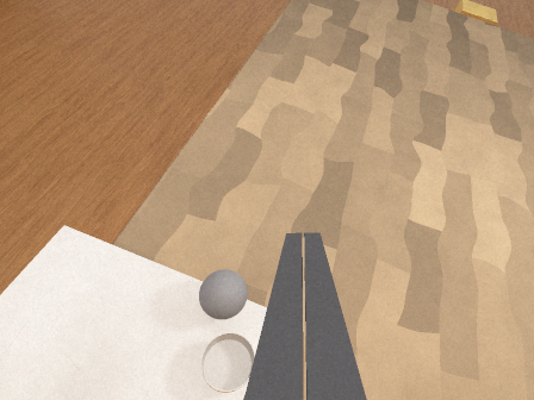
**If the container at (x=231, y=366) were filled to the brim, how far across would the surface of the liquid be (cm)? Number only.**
5.6

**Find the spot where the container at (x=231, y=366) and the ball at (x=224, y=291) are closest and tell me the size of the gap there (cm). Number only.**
1.5

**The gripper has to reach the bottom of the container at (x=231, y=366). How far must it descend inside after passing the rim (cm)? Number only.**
2.1

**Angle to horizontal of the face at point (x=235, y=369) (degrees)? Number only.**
0

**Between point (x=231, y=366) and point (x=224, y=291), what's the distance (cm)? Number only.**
8.4

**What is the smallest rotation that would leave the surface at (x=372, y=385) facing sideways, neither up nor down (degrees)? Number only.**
90

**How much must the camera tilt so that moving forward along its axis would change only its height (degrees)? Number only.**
35

